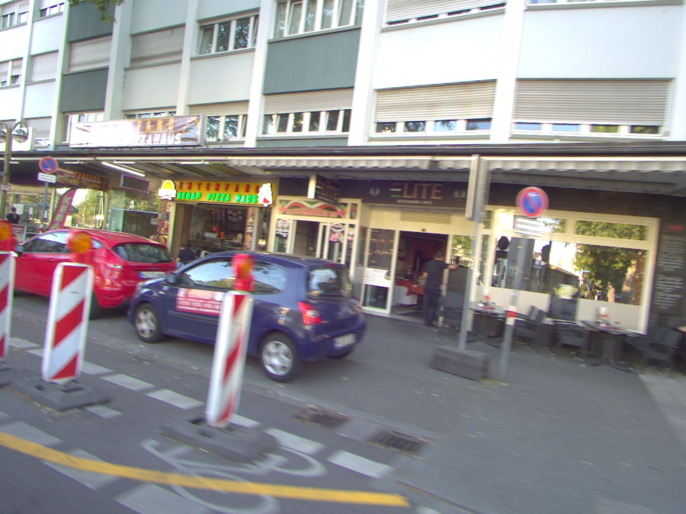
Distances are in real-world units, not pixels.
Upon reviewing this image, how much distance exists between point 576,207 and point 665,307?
8.66 feet

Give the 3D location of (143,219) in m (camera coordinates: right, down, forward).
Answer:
(-8.00, -1.46, 17.38)

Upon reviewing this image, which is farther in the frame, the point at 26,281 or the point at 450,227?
the point at 450,227

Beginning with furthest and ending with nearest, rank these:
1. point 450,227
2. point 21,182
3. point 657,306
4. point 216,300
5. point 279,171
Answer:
point 21,182
point 279,171
point 450,227
point 657,306
point 216,300

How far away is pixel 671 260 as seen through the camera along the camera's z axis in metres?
8.42

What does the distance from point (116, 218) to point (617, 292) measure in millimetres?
16863

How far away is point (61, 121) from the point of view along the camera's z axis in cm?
1816

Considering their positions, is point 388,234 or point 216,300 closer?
point 216,300

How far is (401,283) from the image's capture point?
543 inches

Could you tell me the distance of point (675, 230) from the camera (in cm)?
844

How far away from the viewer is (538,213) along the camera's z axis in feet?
19.4

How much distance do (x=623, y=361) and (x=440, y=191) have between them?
5285 mm

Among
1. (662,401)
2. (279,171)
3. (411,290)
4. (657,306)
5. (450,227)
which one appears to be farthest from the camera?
(411,290)

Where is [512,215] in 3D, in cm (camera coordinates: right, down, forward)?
(383, -90, 940)

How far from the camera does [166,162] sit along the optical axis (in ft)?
39.3

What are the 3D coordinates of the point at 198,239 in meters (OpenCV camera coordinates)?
(-6.66, -0.77, 19.83)

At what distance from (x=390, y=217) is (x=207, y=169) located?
578 centimetres

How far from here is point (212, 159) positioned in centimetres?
1098

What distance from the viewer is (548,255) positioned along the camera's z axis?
14.7 m

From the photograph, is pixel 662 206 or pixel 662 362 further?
pixel 662 206

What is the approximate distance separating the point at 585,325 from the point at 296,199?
7.97 metres

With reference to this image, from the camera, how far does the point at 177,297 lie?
19.3 feet

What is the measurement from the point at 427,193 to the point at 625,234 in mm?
4422
